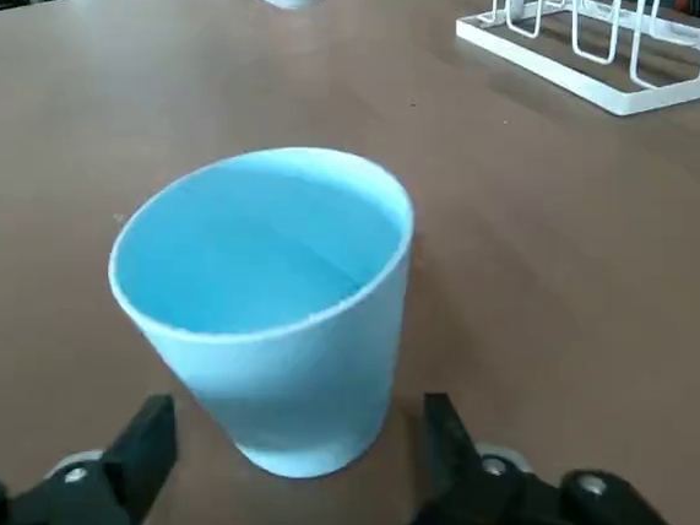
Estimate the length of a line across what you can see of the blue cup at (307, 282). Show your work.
Physical size ≈ 7.3 cm
Edge pixels: (186, 385), (408, 197)
Size in the image = √((408 - 186)² + (385 - 197)²) = 291 px
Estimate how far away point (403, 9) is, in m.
0.587
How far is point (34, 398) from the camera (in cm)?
19.1
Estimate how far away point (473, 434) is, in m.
0.157
